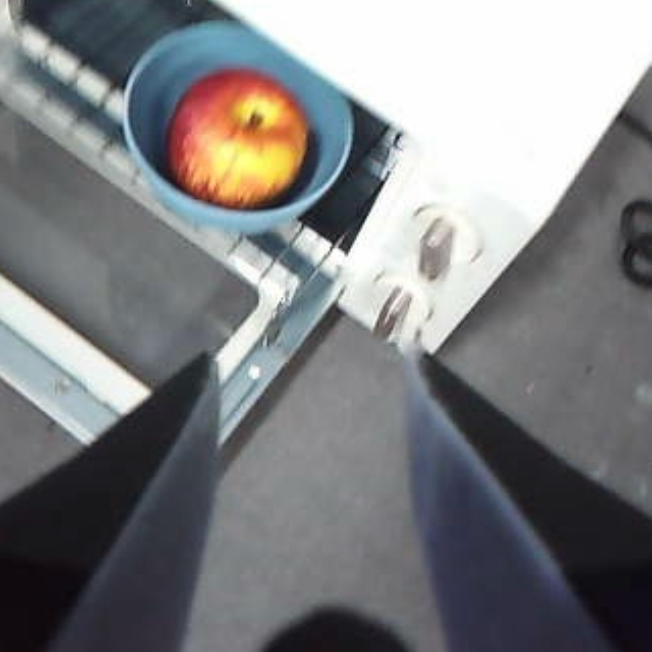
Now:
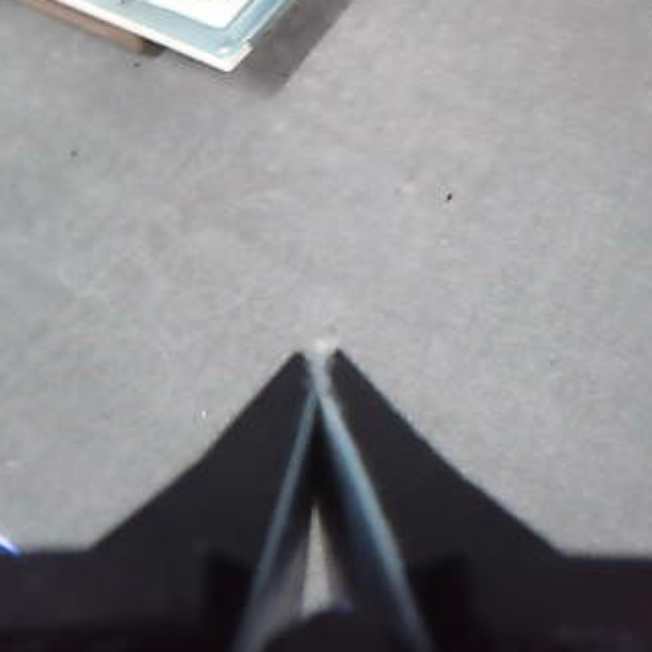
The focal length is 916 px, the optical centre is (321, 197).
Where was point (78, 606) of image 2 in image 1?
on the gripper
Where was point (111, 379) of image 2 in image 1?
out of view
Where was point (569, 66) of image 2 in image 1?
hidden
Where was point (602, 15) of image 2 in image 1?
hidden
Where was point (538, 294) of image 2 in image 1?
out of view
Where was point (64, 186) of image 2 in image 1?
out of view
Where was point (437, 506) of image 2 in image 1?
on the gripper
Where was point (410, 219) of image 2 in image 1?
out of view
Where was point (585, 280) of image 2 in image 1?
out of view
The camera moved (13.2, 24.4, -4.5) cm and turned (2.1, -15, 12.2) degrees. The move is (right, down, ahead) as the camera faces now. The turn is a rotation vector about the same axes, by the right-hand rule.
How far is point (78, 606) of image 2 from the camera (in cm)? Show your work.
In image 1: it moves with the camera, so can't triangulate
Depth ≈ 5.4 cm
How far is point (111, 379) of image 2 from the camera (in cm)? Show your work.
In image 1: out of view, so can't triangulate
Depth ≈ 45.2 cm
